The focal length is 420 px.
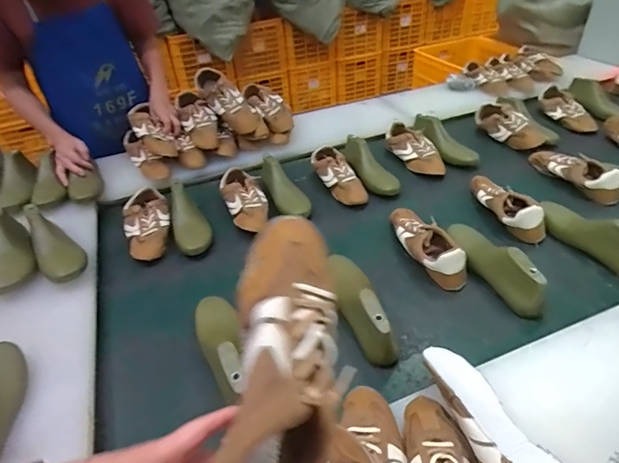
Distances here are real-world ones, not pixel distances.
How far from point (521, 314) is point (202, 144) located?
0.945 m

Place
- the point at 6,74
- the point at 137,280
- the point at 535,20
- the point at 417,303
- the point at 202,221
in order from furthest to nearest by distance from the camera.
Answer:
the point at 535,20 → the point at 6,74 → the point at 202,221 → the point at 137,280 → the point at 417,303

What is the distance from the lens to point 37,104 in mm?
1209

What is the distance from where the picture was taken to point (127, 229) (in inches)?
39.25

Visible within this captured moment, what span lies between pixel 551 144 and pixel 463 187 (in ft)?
1.179

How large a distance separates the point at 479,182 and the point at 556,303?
39.8 cm

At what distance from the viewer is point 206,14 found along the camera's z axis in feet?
7.634

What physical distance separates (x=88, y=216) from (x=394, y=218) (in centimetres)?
74.6

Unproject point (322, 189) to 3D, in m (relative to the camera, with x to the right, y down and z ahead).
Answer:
(0.038, -0.119, 1.178)

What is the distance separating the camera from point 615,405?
588 mm

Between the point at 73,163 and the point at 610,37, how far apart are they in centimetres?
206.0

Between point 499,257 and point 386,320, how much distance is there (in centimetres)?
27.8

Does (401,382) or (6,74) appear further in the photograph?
(6,74)

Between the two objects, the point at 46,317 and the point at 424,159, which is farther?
the point at 424,159

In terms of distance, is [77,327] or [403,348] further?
[77,327]

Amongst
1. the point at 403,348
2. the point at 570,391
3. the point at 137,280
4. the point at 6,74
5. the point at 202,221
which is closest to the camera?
the point at 570,391

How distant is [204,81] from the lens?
1.285 meters

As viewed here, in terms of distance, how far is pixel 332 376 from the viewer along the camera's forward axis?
1.032ft

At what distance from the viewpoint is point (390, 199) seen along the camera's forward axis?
110.9 cm

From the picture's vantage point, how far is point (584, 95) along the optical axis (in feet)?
4.786

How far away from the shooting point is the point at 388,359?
69.4 centimetres

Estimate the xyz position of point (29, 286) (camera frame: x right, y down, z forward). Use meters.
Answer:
(-0.558, 0.110, 0.829)

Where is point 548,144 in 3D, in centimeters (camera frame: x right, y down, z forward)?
(72.6, -26.5, 126.5)
